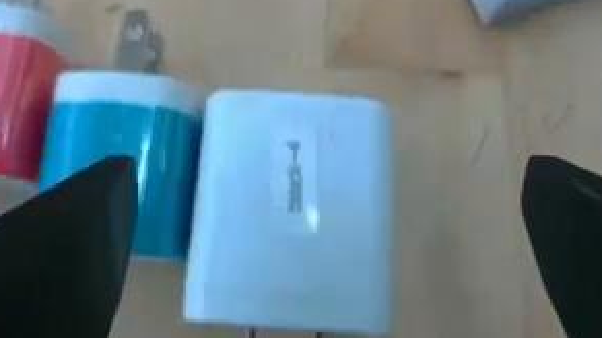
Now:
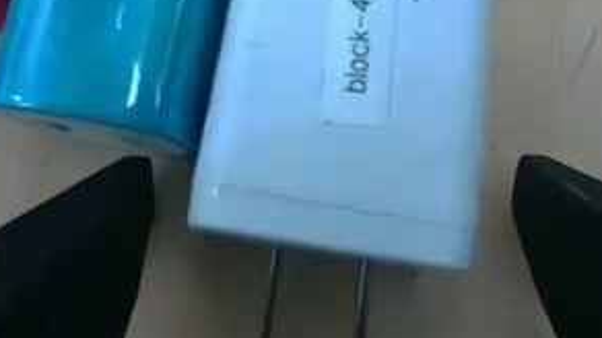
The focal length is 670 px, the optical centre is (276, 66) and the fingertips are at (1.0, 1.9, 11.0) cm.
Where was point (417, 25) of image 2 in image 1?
[335, 157]
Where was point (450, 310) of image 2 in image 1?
out of view
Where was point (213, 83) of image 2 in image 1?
[193, 215]
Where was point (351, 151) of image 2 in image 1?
[296, 254]
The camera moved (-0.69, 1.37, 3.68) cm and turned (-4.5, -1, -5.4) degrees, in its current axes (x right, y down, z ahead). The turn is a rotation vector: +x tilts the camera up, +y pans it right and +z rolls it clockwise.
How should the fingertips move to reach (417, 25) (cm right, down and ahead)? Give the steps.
In image 1: (335, 157)
Lens distortion: small
With the camera's turn undone = (335, 157) rotated by (4.5, 1, 5.4) degrees = (340, 110)
Disparity in y = 110 - 25 = 85 px
Pixels from centre = 110 - 66 = 44 px
Depth = (focal length * move down - pixels from centre * move ahead) / disparity = (670 * 1.37 - 44 * 3.68) / 85 = (917.9 - 161.92) / 85 = 755.98 / 85 = 8.9 cm
Right of the camera = (x - centre x) * depth / focal length = (417 - 276) * 8.9 / 670 = 1.9 cm
Down from the camera = (y - centre y) * depth / focal length = (25 - 66) * 8.9 / 670 = -0.5 cm
From the fingertips = (right, down, depth) - fingertips = (1.9, -0.5, 8.9) - (1.0, 1.9, 11.0) = (0.9, -2.4, -2.1) cm
Between the fingers? no
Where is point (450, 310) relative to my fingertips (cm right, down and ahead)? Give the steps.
In image 1: out of view, so can't triangulate
Depth by eye ~ 10.7 cm
Right of the camera = (x - centre x) * depth / focal length = (450 - 276) * 10.7 / 670 = 2.8 cm
Down from the camera = (y - centre y) * depth / focal length = (310 - 66) * 10.7 / 670 = 3.9 cm
From the fingertips = (right, down, depth) - fingertips = (2.8, 3.9, 10.7) - (1.0, 1.9, 11.0) = (1.8, 2.0, -0.3) cm
Between the fingers? no
